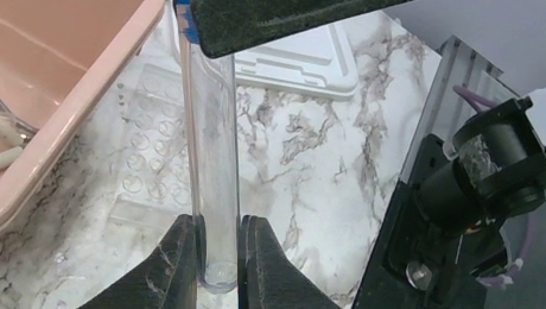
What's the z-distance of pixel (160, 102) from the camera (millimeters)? 456 millimeters
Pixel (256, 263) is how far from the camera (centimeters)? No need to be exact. 10 centimeters
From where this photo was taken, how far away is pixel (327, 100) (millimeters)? 561 millimeters
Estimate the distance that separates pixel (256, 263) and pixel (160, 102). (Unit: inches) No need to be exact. 15 inches
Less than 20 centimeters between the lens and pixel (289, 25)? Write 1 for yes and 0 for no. 1
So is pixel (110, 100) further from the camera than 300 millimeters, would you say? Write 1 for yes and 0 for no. 1
